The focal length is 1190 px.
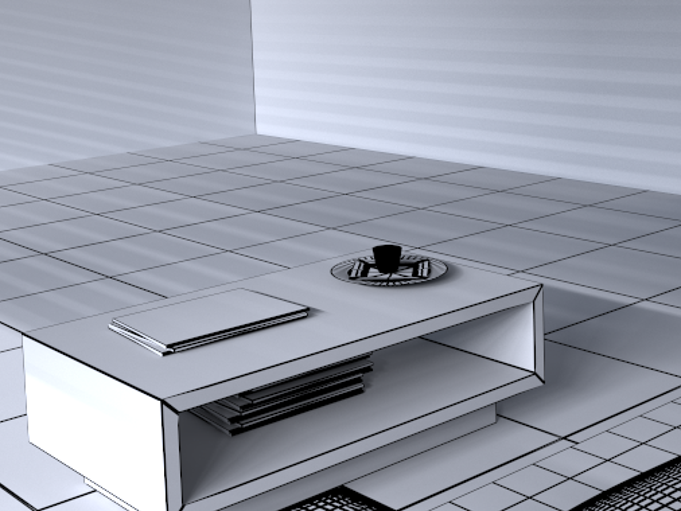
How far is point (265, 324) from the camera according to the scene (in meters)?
2.92

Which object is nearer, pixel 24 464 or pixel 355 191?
pixel 24 464

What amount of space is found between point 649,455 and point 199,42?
20.2ft

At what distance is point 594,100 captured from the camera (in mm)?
6555

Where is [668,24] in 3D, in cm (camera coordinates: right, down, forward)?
(172, -120, 609)

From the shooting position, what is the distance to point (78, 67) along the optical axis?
8024 mm

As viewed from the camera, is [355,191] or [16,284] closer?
[16,284]

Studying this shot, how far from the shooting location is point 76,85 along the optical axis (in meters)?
8.04

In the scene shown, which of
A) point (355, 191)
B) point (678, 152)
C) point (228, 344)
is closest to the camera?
point (228, 344)

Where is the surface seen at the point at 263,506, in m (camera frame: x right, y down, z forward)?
(-0.18, 0.57, 2.85)

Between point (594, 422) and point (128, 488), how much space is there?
132cm

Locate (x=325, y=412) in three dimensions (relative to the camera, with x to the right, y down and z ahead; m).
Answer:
(-0.04, 0.39, 3.07)

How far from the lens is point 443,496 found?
292 centimetres

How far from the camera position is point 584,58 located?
6546 mm

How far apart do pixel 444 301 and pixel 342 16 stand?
5254mm

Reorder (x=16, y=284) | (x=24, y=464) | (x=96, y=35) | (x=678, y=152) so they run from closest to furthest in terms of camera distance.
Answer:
(x=24, y=464) < (x=16, y=284) < (x=678, y=152) < (x=96, y=35)

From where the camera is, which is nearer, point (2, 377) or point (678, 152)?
point (2, 377)

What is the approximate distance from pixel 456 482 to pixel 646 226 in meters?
2.90

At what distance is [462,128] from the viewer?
7.38 metres

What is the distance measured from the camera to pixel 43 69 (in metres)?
7.86

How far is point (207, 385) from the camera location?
2576 millimetres

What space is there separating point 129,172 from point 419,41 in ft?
6.67

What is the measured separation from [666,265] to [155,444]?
9.57 feet
